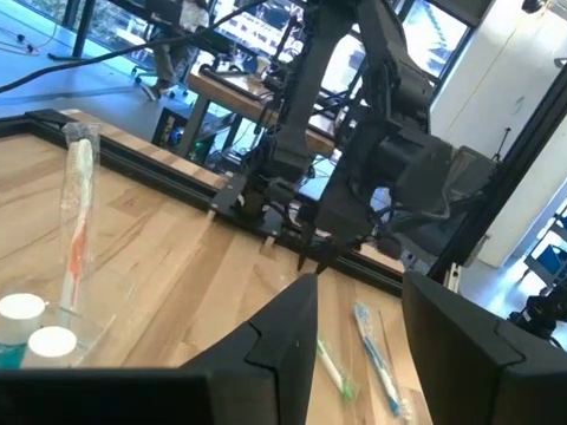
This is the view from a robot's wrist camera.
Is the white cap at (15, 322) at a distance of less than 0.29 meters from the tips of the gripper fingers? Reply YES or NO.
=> YES
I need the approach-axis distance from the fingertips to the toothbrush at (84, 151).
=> 0.197 meters
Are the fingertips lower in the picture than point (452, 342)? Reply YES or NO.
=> NO
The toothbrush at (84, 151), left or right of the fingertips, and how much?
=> 0.201 meters left
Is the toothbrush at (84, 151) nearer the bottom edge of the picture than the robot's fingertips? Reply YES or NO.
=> NO
